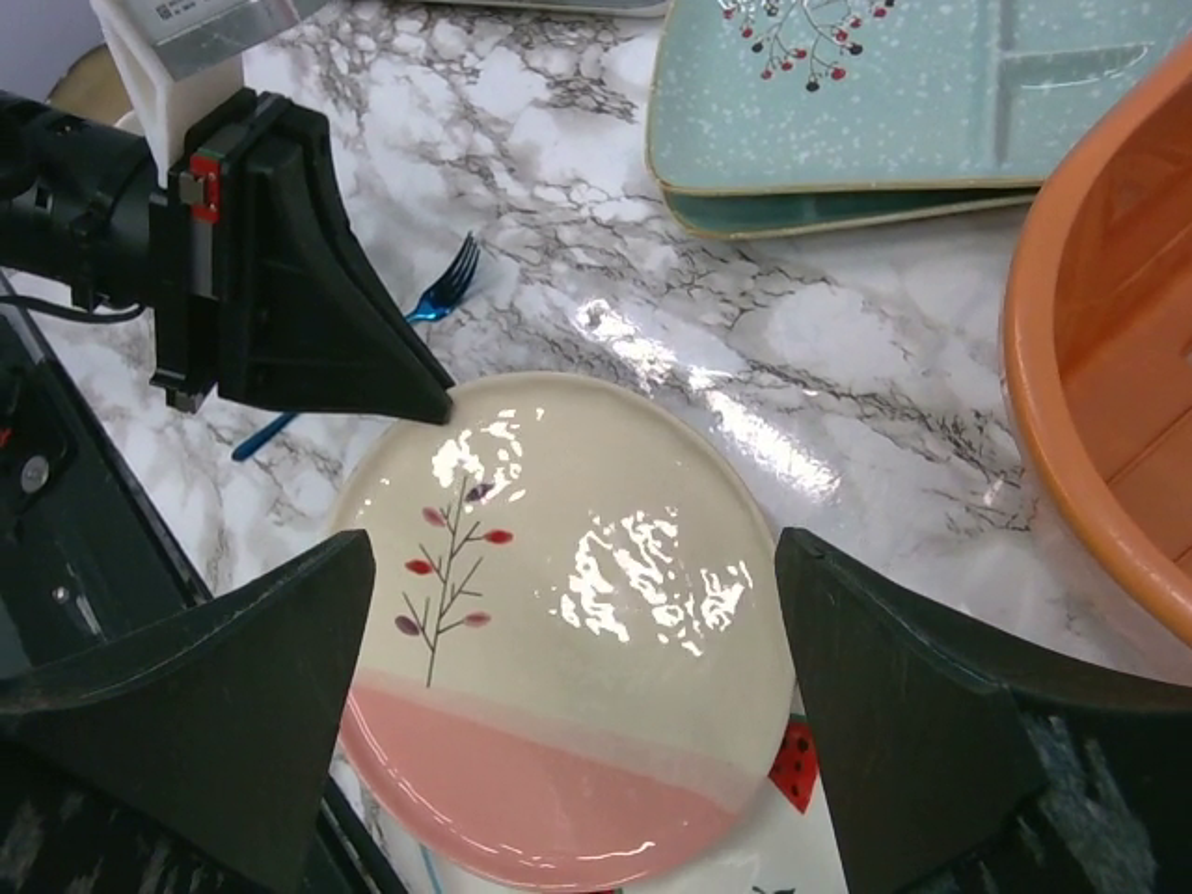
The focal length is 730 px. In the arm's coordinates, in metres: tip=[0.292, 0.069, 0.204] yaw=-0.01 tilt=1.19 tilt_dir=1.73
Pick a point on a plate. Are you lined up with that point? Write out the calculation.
Plate: at (568, 703)
Where the gripper would land if lowered vertically: (730, 603)
Offset right in the image ≈ -0.071 m
Offset up in the image ≈ -0.037 m
Image right, in the arm's axes = (cos(yaw), sin(yaw)) = (cos(-0.01), sin(-0.01)) = (1.000, -0.010)
Image up, in the arm's axes = (-sin(yaw), cos(yaw)) = (0.010, 1.000)
Move = offset right · image right + offset up · image up = -0.071 · (1.000, -0.010) + (-0.037) · (0.010, 1.000) = (-0.071, -0.036) m
Goal = tip + move = (0.292, 0.069) + (-0.071, -0.036) = (0.221, 0.033) m
Length of the move = √((-0.071)² + (-0.036)²) = 0.080 m
Lined up (within 0.02 m)? 0.080 ≥ 0.02, so no
